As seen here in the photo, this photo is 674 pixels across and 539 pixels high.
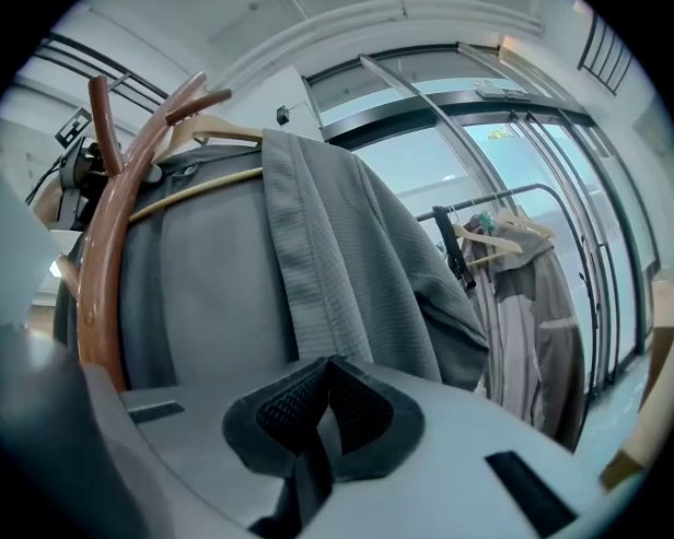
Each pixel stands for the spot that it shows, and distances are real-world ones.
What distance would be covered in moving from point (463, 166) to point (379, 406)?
148.6 centimetres

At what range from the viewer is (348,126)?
1.113 m

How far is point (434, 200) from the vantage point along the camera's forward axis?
37.30 inches

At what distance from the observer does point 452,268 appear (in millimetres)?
540

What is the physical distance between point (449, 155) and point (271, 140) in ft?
4.668

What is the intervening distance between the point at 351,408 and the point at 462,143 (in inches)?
59.01

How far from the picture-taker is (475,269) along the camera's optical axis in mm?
492

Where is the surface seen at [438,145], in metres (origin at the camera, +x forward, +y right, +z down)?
(1.017, 0.801, -0.973)

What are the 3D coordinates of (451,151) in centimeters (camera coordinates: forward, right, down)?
(97.6, 88.3, -90.9)

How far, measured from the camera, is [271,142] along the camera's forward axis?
15.9cm

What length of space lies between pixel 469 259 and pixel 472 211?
7.82 inches

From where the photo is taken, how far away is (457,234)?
50.5 cm

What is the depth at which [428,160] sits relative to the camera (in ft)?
3.354

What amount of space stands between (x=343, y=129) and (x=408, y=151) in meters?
0.556

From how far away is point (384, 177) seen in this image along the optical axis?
1.101 m

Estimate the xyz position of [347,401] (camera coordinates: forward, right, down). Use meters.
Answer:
(0.082, 0.007, 0.078)

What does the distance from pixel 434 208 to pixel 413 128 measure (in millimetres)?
1112

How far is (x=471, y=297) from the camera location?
569mm
